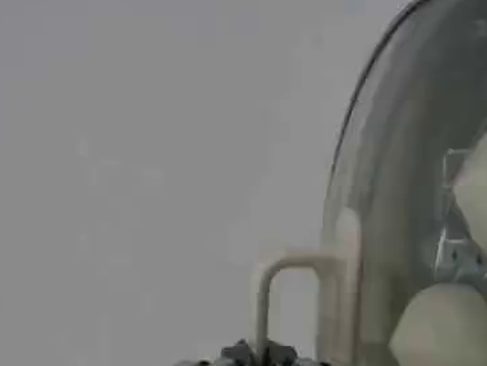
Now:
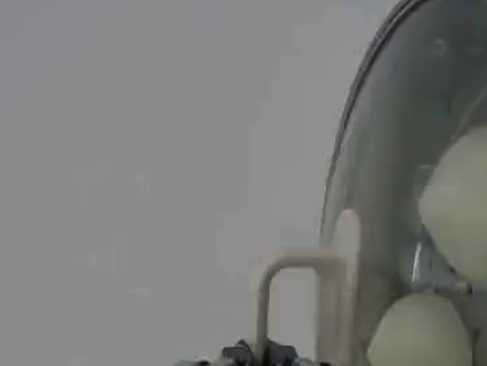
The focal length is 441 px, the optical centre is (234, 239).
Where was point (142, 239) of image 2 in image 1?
[156, 229]
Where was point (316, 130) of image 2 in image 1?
[334, 120]
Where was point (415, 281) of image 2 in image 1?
[438, 272]
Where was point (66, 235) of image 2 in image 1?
[80, 224]
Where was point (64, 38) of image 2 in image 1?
[81, 24]
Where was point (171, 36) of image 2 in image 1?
[189, 24]
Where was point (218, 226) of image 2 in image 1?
[233, 217]
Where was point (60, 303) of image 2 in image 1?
[73, 292]
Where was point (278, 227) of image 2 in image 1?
[293, 219]
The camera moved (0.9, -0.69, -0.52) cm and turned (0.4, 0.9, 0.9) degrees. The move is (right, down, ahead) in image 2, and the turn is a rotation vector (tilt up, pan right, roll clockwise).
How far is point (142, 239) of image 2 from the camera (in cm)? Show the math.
In image 1: (156, 229)
Lens distortion: small
Corrected for the turn = (156, 229) rotated by (-0.4, -0.9, -0.9) degrees = (149, 233)
Shift in x = 149 - 142 = 7 px, too small to triangulate
Estimated depth: about 52.0 cm
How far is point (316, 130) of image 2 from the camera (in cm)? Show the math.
In image 1: (334, 120)
Lens distortion: small
Corrected for the turn = (334, 120) rotated by (-0.4, -0.9, -0.9) degrees = (325, 122)
Shift in x = 325 - 316 = 9 px, too small to triangulate
Estimated depth: about 51.7 cm
